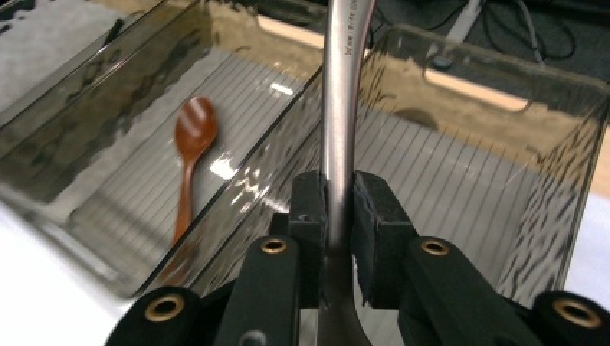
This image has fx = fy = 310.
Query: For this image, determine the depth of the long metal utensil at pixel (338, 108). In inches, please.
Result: Approximately 3.5 inches.
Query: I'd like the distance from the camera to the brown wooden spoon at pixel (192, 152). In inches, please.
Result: Somewhere near 11.0 inches.
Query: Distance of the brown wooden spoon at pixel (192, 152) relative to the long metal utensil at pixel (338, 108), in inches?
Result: Looks like 8.6 inches.
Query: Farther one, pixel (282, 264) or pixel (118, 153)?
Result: Pixel (118, 153) lies farther out.
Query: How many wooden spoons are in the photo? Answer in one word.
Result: One
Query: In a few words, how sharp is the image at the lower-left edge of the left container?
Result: Blurry and out of focus
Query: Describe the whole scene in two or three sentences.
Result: A black robotic gripper holds a shiny metal utensil upright above clear, smoky-tinted containers with ridged bottoms. A brown wooden spoon lies in the container on the left. Dark cables are visible in the background, and the containers rest on a light surface.
